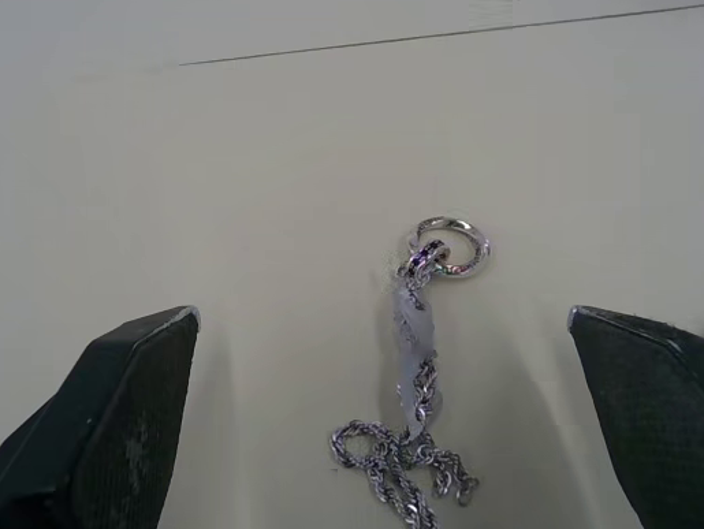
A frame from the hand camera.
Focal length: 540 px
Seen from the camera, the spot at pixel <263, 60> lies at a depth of 18.7 centimeters.
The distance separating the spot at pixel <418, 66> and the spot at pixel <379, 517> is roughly 14.6 centimeters.
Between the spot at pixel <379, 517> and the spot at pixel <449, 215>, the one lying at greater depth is the spot at pixel <449, 215>.
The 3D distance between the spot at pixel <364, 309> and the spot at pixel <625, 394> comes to 5.9 centimeters.
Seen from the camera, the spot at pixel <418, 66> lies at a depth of 18.6 centimeters.
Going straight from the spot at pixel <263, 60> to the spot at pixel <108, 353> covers 14.2 centimeters.
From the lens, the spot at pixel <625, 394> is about 8.2 centimeters away.
